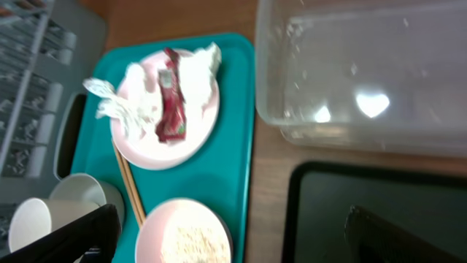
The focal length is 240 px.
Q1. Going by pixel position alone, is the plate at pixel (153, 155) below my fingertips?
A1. No.

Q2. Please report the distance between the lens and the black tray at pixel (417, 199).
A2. Close to 24.3 centimetres.

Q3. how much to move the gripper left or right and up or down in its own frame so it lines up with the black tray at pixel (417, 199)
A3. Move the gripper 19.2 centimetres right and 9.5 centimetres down.

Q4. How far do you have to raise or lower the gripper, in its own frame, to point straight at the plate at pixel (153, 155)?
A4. The TCP, moving up or down in the tool frame to center on the plate at pixel (153, 155), needs to go 11.0 centimetres down.

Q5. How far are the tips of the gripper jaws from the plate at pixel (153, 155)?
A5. My estimate: 28.4 centimetres.

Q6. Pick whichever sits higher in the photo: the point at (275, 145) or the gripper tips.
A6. In the photo, the point at (275, 145) appears higher than the gripper tips.

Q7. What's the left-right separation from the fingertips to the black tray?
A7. That's 19.2 centimetres right.

